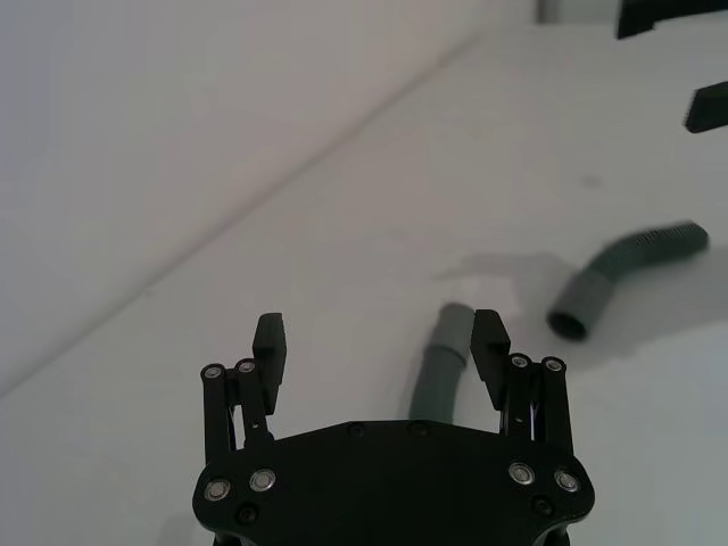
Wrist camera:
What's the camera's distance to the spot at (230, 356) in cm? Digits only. 27.6
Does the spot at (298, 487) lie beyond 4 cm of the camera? yes
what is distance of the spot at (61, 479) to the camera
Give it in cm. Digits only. 22.0
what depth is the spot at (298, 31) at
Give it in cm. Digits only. 40.9
